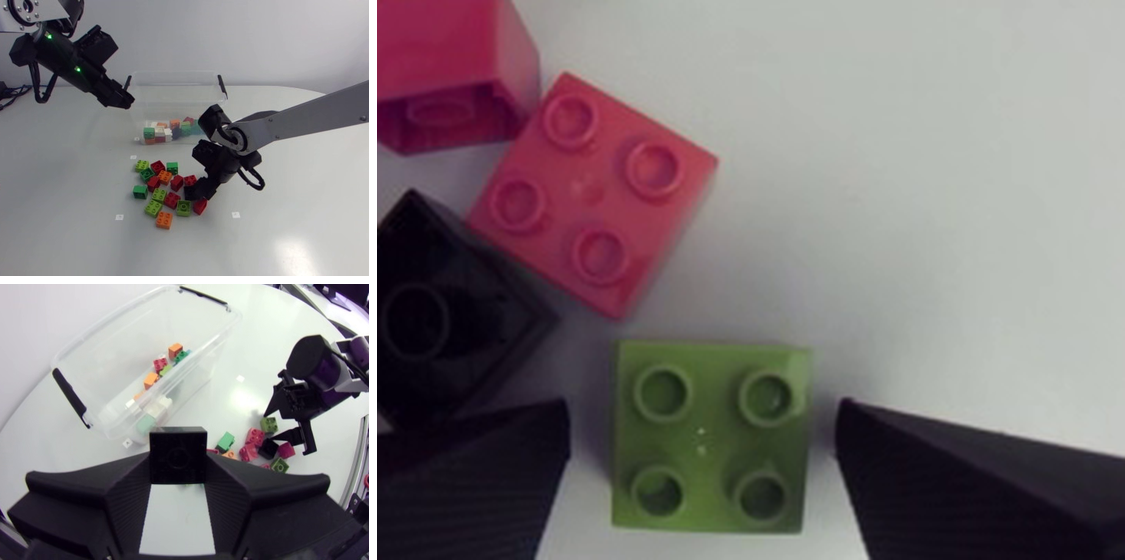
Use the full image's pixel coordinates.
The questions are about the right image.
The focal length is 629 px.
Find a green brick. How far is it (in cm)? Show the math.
Position in the image: (715, 431)
Opposite edges: (613, 437), (808, 437)
Apparent span = 808 - 613 = 195 px
True span ≈ 3.1 cm
Distance from the camera = focal length · true span / apparent span = 629 · 3.1 / 195 = 10.0 cm
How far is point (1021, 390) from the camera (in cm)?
11.8
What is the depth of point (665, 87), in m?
0.123
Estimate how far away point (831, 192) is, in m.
0.122
